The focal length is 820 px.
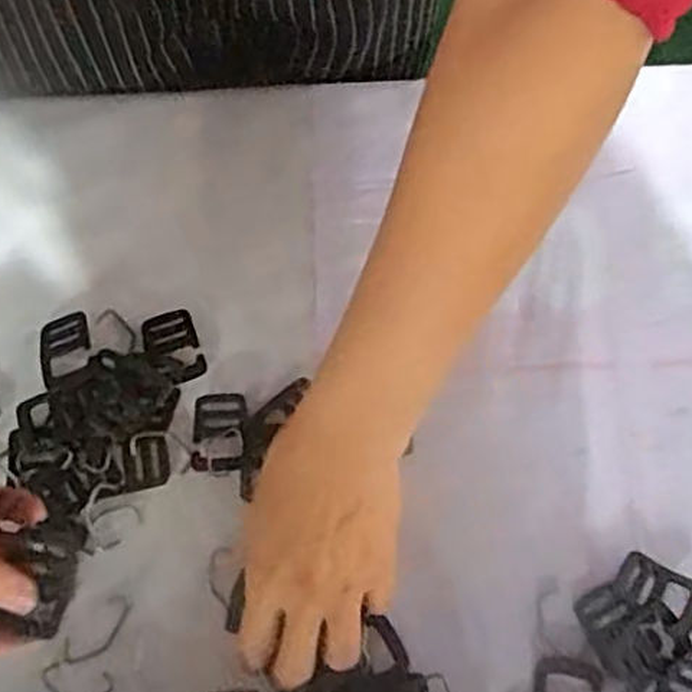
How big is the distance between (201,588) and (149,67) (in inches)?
12.99

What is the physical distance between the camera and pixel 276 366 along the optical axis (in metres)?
0.478

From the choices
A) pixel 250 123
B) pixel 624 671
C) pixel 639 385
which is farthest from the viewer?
pixel 250 123

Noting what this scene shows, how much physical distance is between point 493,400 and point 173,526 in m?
0.193

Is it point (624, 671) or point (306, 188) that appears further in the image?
point (306, 188)

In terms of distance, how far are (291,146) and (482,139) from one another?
27.0 cm

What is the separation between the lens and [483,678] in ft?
1.399

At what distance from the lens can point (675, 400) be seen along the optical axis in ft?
1.559

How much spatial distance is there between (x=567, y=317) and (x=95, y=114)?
1.077 ft

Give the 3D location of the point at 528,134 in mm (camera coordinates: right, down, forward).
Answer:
(61, -71, 270)

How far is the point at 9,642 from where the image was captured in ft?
1.193

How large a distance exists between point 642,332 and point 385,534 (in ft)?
0.702

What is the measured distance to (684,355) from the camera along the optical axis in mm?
482

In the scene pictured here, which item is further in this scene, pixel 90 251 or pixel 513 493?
pixel 90 251

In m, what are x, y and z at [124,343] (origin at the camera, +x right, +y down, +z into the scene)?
(-0.128, -0.002, 0.486)

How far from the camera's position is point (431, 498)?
45.9 cm

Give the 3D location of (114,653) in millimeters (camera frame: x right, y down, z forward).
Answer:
(-119, 159, 438)

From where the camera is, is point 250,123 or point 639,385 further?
point 250,123

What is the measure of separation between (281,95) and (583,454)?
29.5 centimetres

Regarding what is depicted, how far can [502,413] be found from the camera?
1.559 ft

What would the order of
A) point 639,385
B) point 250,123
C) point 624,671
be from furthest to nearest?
point 250,123 → point 639,385 → point 624,671

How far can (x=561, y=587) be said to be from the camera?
442 mm

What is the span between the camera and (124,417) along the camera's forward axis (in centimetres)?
47.3
